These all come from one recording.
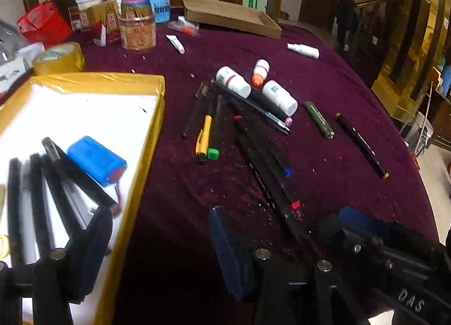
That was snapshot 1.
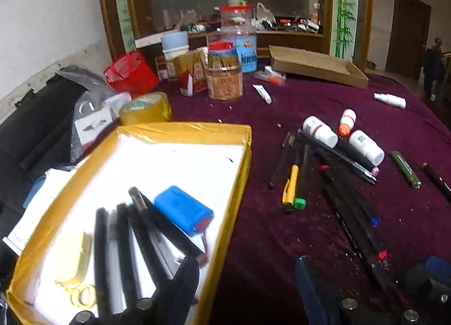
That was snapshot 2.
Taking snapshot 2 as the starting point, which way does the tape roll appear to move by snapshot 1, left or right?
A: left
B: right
A
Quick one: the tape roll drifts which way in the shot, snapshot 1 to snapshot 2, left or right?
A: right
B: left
A
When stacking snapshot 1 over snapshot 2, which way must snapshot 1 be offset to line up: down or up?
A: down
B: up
A
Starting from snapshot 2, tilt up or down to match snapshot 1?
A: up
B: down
B
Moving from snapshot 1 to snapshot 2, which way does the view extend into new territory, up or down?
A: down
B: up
B
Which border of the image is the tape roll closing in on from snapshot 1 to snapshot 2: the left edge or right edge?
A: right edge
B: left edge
A
